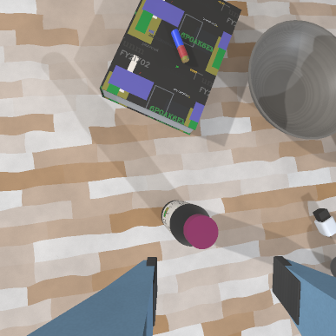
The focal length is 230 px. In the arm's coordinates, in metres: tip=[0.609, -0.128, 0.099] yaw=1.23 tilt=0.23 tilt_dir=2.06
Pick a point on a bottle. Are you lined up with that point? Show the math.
Bottle: at (193, 226)
Where the gripper would land: (176, 233)
Error right in the picture ≈ 0.010 m
Error up in the picture ≈ 0.012 m
Picture right, in the arm's axes = (cos(yaw), sin(yaw)) = (cos(1.23), sin(1.23)) = (0.334, 0.942)
Picture up, in the arm's axes = (-sin(yaw), cos(yaw)) = (-0.942, 0.334)
Move = error right × picture right + error up × picture up = 0.010 × (0.334, 0.942) + 0.012 × (-0.942, 0.334) = (-0.008, 0.013) m
New position = tip + move = (0.609, -0.128) + (-0.008, 0.013) = (0.601, -0.115) m
Length of the move = √((-0.008)² + 0.013²) = 0.015 m
Lined up (within 0.02 m)? 0.015 < 0.02, so yes
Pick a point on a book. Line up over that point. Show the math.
Book: at (155, 57)
Where the gripper would land: (176, 233)
Error right in the picture ≈ -0.015 m
Error up in the picture ≈ 0.226 m
Picture right, in the arm's axes = (cos(yaw), sin(yaw)) = (cos(1.23), sin(1.23)) = (0.334, 0.942)
Picture up, in the arm's axes = (-sin(yaw), cos(yaw)) = (-0.942, 0.334)
Move = error right × picture right + error up × picture up = -0.015 × (0.334, 0.942) + 0.226 × (-0.942, 0.334) = (-0.218, 0.061) m
New position = tip + move = (0.609, -0.128) + (-0.218, 0.061) = (0.391, -0.067) m
Length of the move = √((-0.218)² + 0.061²) = 0.226 m
Lined up to begin with (within 0.02 m)? 0.226 ≥ 0.02, so no
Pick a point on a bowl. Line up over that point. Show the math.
Bowl: at (303, 80)
Where the gripper would land: (176, 233)
Error right in the picture ≈ 0.235 m
Error up in the picture ≈ 0.226 m
Picture right, in the arm's axes = (cos(yaw), sin(yaw)) = (cos(1.23), sin(1.23)) = (0.334, 0.942)
Picture up, in the arm's axes = (-sin(yaw), cos(yaw)) = (-0.942, 0.334)
Move = error right × picture right + error up × picture up = 0.235 × (0.334, 0.942) + 0.226 × (-0.942, 0.334) = (-0.134, 0.297) m
New position = tip + move = (0.609, -0.128) + (-0.134, 0.297) = (0.475, 0.169) m
Length of the move = √((-0.134)² + 0.297²) = 0.326 m
Lined up to begin with (within 0.02 m)? 0.326 ≥ 0.02, so no
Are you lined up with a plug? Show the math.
Plug: at (325, 222)
Where the gripper would land: (176, 233)
Error right in the picture ≈ 0.247 m
Error up in the picture ≈ -0.007 m (measured parallel to the ground, though from here the point appears above the landing spot)
Picture right, in the arm's axes = (cos(yaw), sin(yaw)) = (cos(1.23), sin(1.23)) = (0.334, 0.942)
Picture up, in the arm's axes = (-sin(yaw), cos(yaw)) = (-0.942, 0.334)
Move = error right × picture right + error up × picture up = 0.247 × (0.334, 0.942) + (-0.007) × (-0.942, 0.334) = (0.089, 0.230) m
New position = tip + move = (0.609, -0.128) + (0.089, 0.230) = (0.698, 0.102) m
Length of the move = √(0.089² + 0.230²) = 0.247 m
Lined up (within 0.02 m)? 0.247 ≥ 0.02, so no
